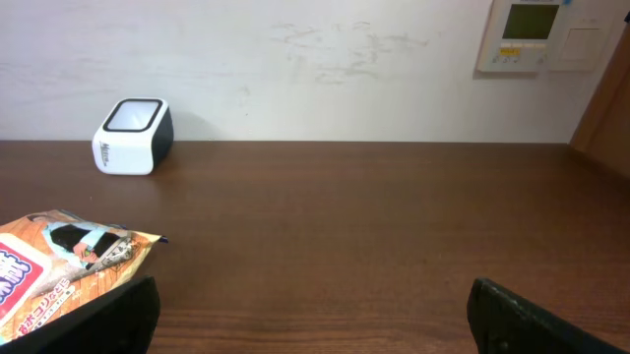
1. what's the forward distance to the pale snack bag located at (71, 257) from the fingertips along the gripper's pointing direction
The pale snack bag located at (71, 257) is 4.6 in ahead.
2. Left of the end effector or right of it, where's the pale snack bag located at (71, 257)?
Going by the photo, left.
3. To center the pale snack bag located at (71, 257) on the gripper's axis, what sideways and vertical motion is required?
To center the pale snack bag located at (71, 257) on the tool axis, the gripper moves 7.2 in to the left and 3.3 in down.
